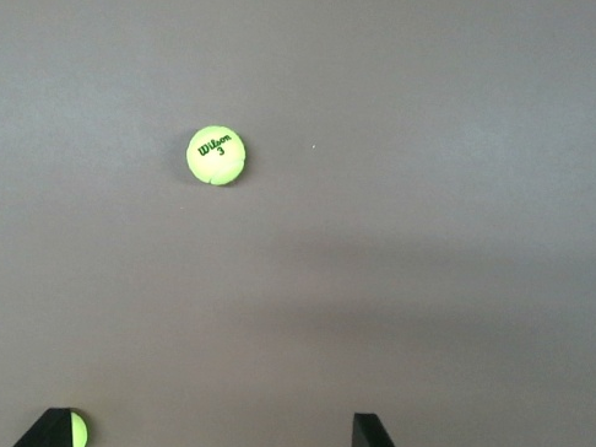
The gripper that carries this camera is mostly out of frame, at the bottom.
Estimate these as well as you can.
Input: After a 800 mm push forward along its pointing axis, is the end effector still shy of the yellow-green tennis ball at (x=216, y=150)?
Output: No.
